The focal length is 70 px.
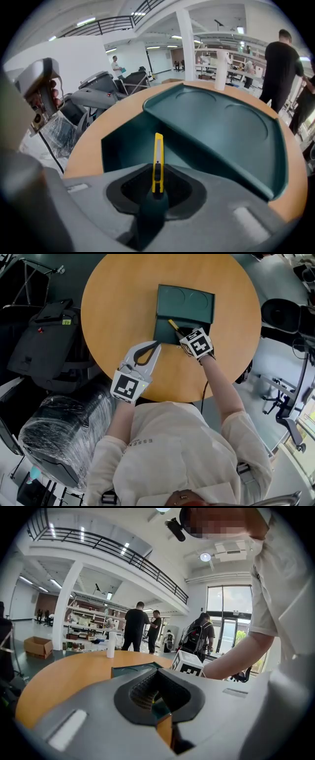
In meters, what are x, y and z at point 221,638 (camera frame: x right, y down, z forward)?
(3.241, 0.260, 3.073)

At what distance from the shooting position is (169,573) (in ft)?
10.428

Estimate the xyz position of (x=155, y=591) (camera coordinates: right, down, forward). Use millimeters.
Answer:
(-85, -1532, 2520)

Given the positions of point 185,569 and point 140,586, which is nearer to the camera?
point 140,586

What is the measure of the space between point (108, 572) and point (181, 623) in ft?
14.276

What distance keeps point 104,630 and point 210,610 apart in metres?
4.932

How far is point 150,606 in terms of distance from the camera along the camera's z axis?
170.04 inches

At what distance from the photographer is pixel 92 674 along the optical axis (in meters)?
0.270

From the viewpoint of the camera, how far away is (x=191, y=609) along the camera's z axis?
13.724 ft

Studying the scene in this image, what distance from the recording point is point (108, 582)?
2.321 m

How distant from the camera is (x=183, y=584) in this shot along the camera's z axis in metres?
4.077

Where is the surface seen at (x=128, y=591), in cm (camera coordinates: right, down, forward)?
(-124.4, -179.8, 284.2)

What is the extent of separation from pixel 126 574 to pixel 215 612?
437.9 centimetres

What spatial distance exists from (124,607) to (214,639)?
14.297ft

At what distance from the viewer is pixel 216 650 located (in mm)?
3156

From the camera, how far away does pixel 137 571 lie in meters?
1.847

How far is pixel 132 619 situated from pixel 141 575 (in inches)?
60.49

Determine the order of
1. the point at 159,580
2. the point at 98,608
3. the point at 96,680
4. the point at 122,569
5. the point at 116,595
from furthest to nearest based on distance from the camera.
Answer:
the point at 98,608
the point at 116,595
the point at 159,580
the point at 122,569
the point at 96,680

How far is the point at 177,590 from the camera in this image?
3679 mm

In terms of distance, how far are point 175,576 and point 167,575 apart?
2.231ft

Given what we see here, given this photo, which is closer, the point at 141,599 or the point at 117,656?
the point at 117,656

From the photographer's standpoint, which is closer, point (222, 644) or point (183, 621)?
point (222, 644)

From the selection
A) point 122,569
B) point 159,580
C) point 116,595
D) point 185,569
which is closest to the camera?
point 122,569
